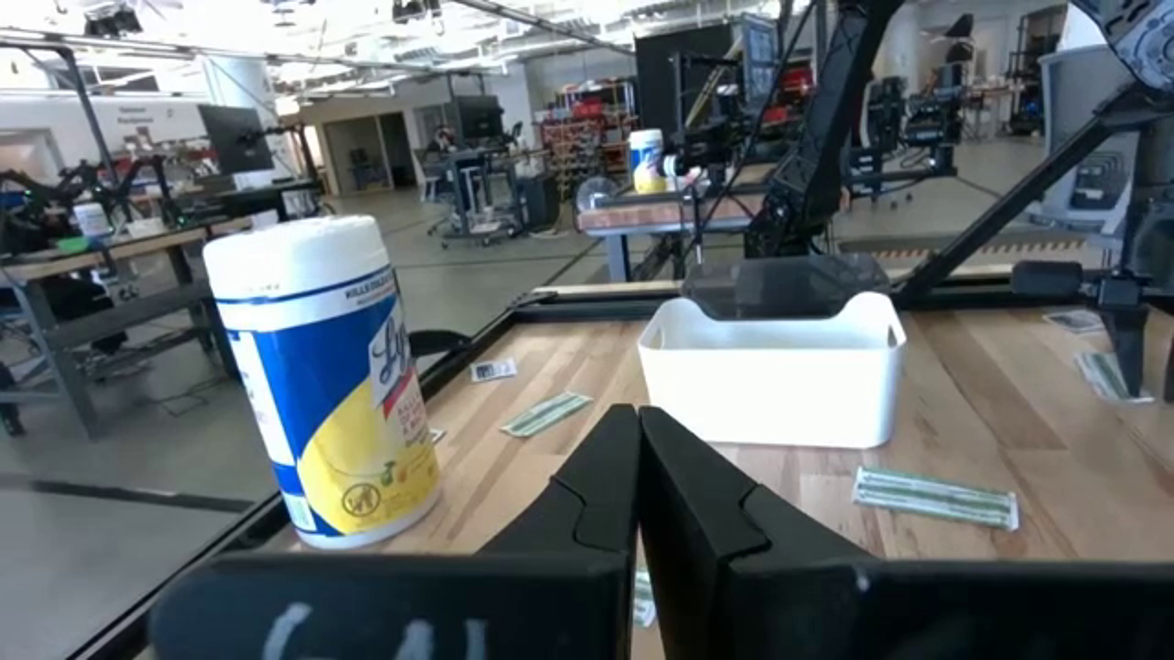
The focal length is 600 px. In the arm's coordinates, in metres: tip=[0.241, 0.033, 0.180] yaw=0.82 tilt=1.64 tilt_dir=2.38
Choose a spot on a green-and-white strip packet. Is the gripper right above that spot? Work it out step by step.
Green-and-white strip packet: at (886, 488)
Going straight down, the gripper lands: below the picture
Offset right in the picture ≈ 0.161 m
Offset up in the picture ≈ 0.243 m
Picture right, in the arm's axes = (cos(yaw), sin(yaw)) = (cos(0.82), sin(0.82)) = (0.682, 0.731)
Picture up, in the arm's axes = (-sin(yaw), cos(yaw)) = (-0.731, 0.682)
Move = offset right * picture right + offset up * picture up = 0.161 * (0.682, 0.731) + 0.243 * (-0.731, 0.682) = (-0.068, 0.283) m
Target = tip + move = (0.241, 0.033) + (-0.068, 0.283) = (0.173, 0.316) m
Length of the move = sqrt((-0.068)^2 + 0.283^2) = 0.291 m
Lined up (within 0.02 m)? 0.291 >= 0.02, so no
